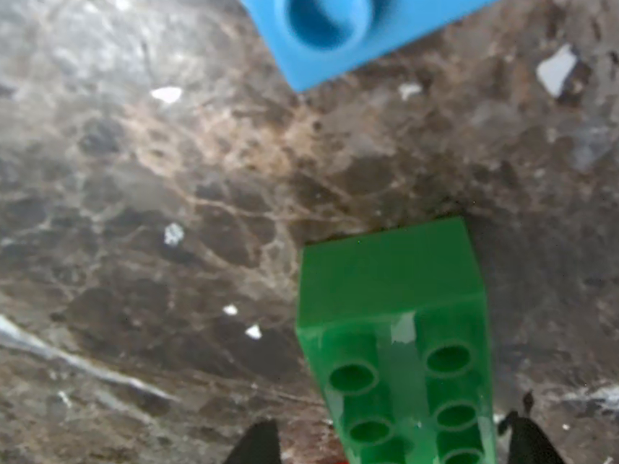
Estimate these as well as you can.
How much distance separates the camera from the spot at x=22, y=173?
About 89 mm.
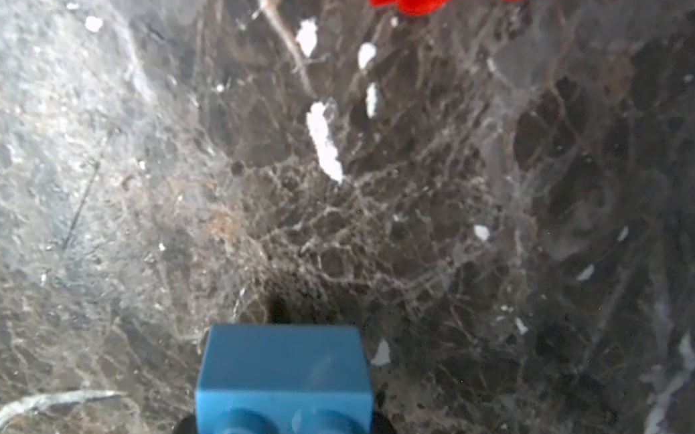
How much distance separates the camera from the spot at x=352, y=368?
About 90 mm.
